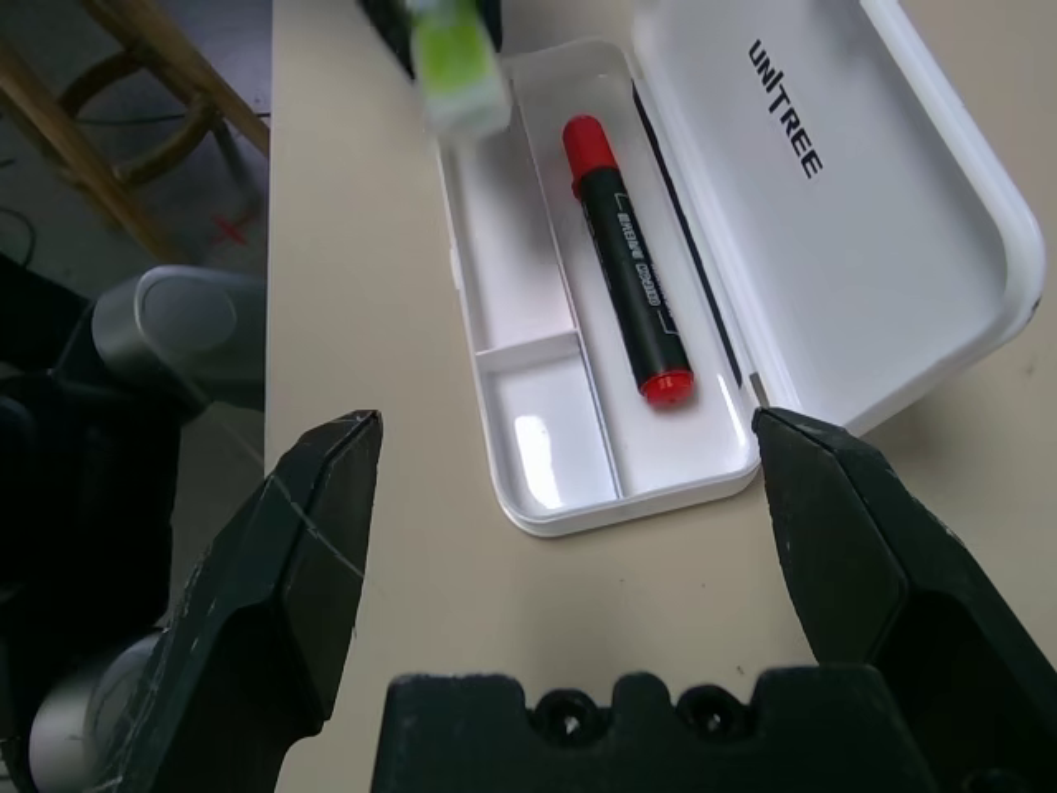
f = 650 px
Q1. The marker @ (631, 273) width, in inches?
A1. 0.6 inches

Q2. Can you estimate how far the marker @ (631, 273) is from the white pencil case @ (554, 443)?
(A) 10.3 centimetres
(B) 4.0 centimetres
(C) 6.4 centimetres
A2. C

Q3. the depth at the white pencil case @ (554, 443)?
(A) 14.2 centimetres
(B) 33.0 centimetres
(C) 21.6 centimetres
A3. C

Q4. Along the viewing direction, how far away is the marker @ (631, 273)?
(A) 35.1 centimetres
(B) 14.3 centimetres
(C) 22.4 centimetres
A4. C

